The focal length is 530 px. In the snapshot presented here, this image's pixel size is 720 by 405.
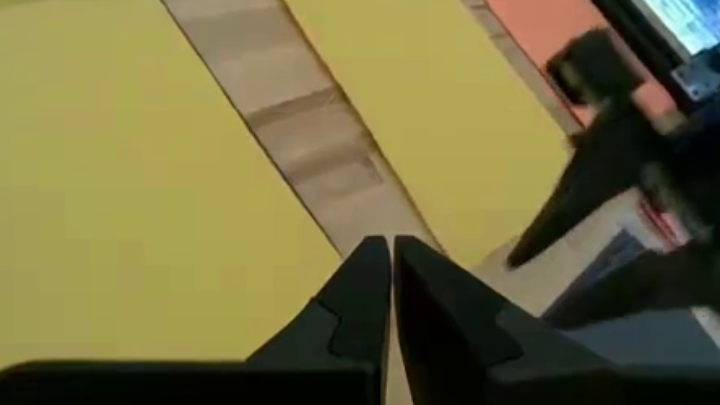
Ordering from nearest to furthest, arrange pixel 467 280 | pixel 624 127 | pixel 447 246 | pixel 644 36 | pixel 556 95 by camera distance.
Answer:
pixel 467 280 → pixel 624 127 → pixel 447 246 → pixel 556 95 → pixel 644 36

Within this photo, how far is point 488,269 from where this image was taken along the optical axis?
419 millimetres

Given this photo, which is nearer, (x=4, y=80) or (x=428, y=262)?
(x=428, y=262)

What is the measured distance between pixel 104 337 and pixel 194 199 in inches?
3.75

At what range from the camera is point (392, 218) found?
1.293 ft

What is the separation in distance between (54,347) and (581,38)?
0.952ft

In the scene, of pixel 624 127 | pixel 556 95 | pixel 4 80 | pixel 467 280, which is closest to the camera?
pixel 467 280

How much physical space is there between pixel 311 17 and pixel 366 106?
0.319 feet

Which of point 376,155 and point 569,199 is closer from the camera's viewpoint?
point 569,199

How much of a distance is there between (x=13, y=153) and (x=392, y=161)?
10.23 inches

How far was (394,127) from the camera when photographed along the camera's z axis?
0.440 meters

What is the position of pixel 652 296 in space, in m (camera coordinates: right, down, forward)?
(0.141, 0.045, 0.264)

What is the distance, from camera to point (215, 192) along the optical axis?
32.9 centimetres

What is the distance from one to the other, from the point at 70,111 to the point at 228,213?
113mm

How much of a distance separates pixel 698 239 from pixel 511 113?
0.296 meters

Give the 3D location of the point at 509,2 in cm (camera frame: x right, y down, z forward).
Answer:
(18.0, -24.2, 63.4)

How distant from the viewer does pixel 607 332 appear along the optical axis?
0.452m

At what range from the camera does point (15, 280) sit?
0.252 metres

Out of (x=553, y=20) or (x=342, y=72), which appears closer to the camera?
(x=342, y=72)

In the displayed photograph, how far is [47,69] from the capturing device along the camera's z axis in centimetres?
30.9

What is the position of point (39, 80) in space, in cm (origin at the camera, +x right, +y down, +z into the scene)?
(-19.4, -7.4, 30.3)

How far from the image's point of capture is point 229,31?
1.303 ft

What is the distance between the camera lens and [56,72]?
0.310 m
